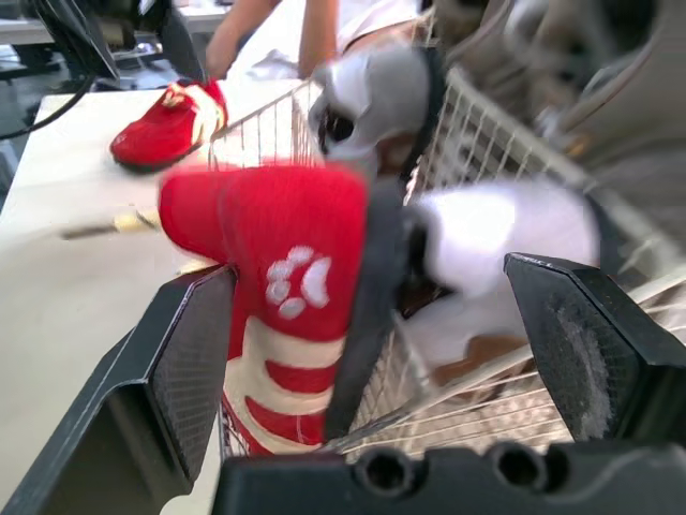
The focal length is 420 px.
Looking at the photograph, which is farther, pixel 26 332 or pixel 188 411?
pixel 26 332

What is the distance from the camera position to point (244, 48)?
1049 mm

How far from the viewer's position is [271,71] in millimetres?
1026

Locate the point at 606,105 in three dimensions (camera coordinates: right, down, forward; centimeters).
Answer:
(8.4, -4.8, 12.8)

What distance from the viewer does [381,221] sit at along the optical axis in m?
0.10

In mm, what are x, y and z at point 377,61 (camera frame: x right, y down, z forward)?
(20, -105, 220)

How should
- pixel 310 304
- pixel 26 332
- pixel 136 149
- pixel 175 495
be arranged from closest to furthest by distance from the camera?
pixel 175 495 → pixel 310 304 → pixel 26 332 → pixel 136 149

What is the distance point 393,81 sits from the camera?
0.22 m

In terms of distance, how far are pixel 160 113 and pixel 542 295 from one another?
51.1 cm

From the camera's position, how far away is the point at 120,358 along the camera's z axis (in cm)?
6.2

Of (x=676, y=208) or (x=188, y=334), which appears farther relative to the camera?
(x=676, y=208)

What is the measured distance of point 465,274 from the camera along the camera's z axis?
0.390 ft

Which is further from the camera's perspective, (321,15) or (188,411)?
(321,15)

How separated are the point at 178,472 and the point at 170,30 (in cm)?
25.8

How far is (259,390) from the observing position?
128 millimetres

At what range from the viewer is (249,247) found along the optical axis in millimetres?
100

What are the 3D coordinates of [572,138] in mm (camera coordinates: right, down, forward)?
(82, -42, 144)

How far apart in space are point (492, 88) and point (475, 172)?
0.04 meters

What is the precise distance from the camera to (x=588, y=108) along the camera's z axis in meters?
0.13

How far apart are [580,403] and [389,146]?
0.19 m

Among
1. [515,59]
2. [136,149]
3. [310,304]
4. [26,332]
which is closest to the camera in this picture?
[310,304]

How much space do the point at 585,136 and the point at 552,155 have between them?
0.051ft

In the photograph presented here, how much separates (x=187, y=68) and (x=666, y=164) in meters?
0.24
